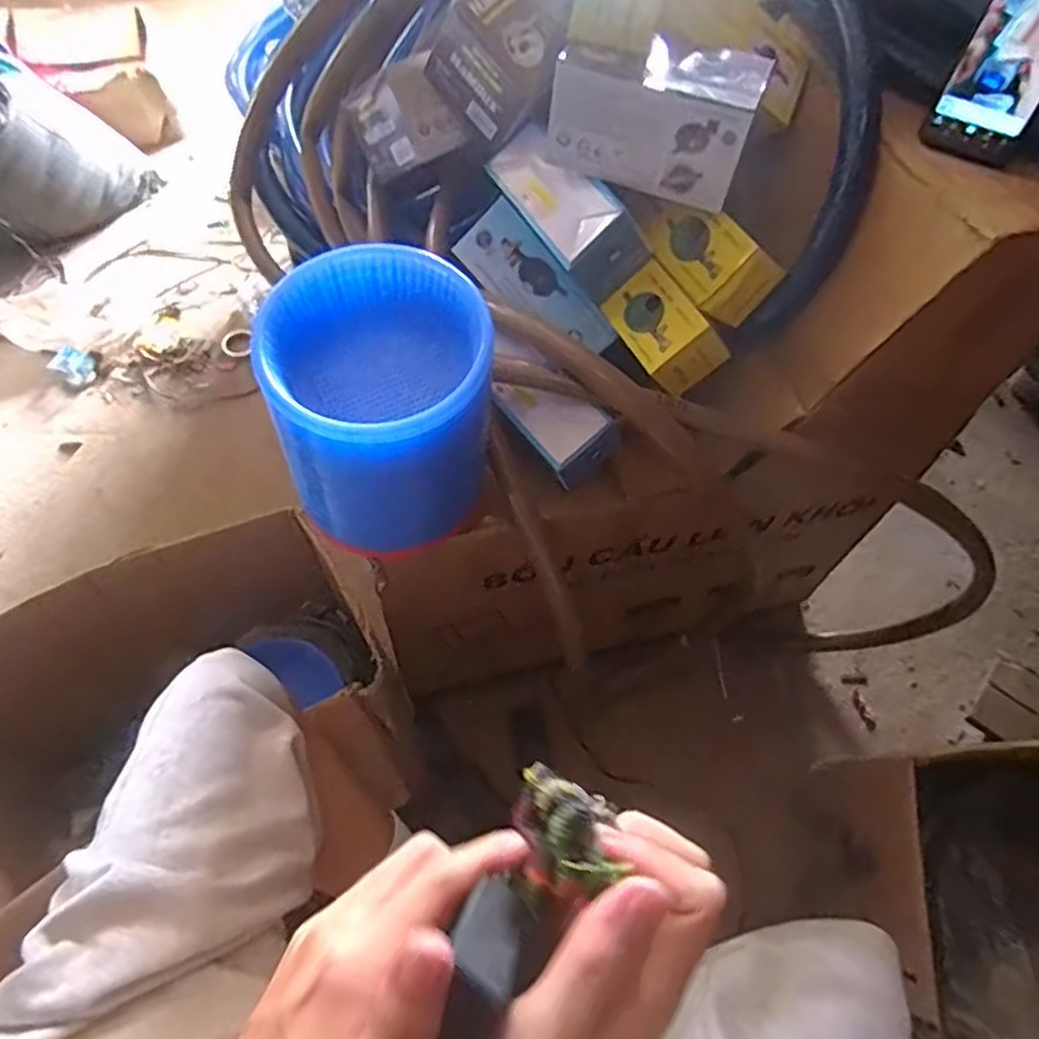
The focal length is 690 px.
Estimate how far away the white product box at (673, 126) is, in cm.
61.5
